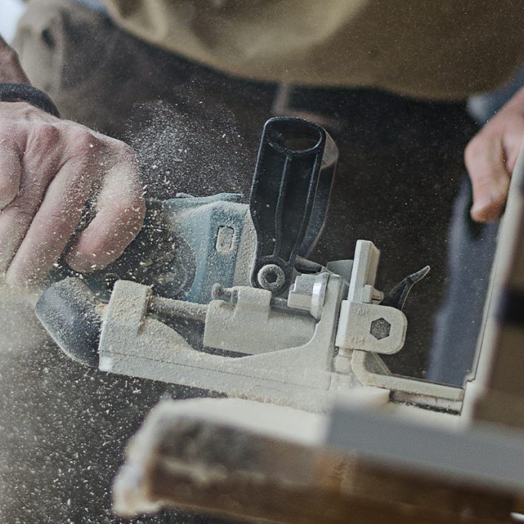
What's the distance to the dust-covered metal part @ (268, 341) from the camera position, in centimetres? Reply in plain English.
Maybe 47.0 cm.
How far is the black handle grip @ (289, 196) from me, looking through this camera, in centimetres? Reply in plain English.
Estimated at 48.2 cm.
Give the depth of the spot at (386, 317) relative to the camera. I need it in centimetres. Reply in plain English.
I'd say 46.0 cm.
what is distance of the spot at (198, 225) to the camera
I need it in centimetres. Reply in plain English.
Around 48.9 cm.
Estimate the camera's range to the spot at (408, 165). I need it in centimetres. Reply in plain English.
About 52.0 cm from the camera.
